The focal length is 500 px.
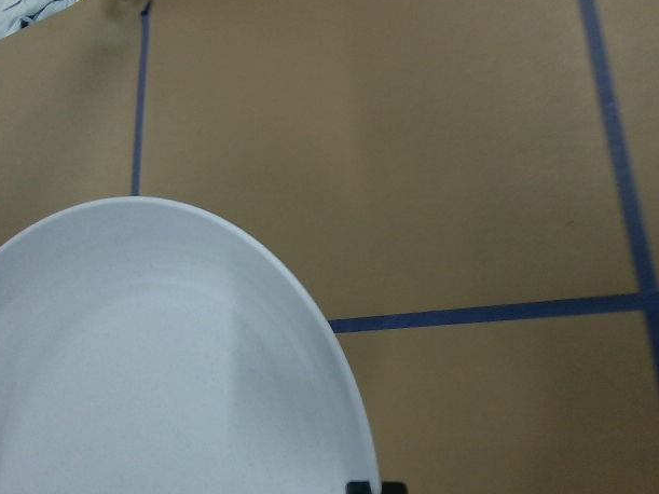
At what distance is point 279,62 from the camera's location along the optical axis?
1.401 feet

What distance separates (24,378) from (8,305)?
31mm

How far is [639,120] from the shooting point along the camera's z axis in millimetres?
301

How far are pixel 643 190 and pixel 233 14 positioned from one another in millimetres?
371

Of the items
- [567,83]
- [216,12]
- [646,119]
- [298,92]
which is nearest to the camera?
[646,119]

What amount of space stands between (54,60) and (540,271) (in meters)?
0.559

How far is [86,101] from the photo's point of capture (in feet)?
1.724

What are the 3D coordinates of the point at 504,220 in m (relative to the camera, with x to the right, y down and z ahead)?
(0.113, -0.017, 0.322)

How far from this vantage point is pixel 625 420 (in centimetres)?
27.3

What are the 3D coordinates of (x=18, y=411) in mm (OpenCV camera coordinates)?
(-128, 68, 207)

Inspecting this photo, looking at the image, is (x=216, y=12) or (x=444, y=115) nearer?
(x=444, y=115)

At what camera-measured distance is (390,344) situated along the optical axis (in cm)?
33.5

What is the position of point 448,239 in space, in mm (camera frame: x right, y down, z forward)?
(80, -5, 334)

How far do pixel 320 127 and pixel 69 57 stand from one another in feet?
1.127

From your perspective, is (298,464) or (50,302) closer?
(298,464)

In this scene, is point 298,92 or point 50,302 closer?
point 50,302

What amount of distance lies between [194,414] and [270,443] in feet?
0.101

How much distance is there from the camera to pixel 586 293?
294 mm

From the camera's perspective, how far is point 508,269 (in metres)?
0.314

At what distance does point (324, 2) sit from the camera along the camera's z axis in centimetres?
42.1

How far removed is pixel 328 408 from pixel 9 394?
0.455ft

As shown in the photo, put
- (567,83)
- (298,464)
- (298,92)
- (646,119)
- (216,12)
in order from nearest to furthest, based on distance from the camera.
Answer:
(298,464) → (646,119) → (567,83) → (298,92) → (216,12)

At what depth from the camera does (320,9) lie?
42.1 centimetres
